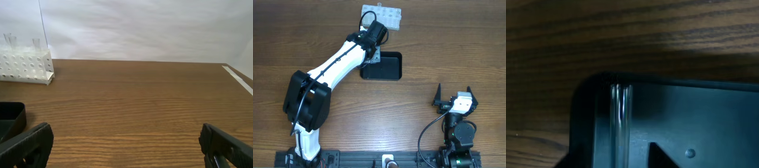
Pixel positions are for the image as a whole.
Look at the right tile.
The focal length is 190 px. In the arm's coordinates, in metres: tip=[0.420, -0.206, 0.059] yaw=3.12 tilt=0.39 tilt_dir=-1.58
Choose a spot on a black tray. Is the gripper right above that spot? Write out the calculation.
Black tray: at (726, 123)
Spot straight below the gripper: (617, 120)
Offset right in the image ≈ 0.092 m
Offset up in the image ≈ 0.000 m
Image right, in the arm's axes = (cos(yaw), sin(yaw)) = (cos(3.12), sin(3.12)) = (-1.000, 0.022)
Image up, in the arm's axes = (-sin(yaw), cos(yaw)) = (-0.022, -1.000)
Move = offset right × image right + offset up × image up = 0.092 × (-1.000, 0.022) + 0.000 × (-0.022, -1.000) = (-0.092, 0.002) m
Target = tip + move = (0.420, -0.206) + (-0.092, 0.002) = (0.328, -0.204) m
Length of the move = √((-0.092)² + 0.002²) = 0.092 m
Lined up (within 0.02 m)? 0.092 ≥ 0.02, so no
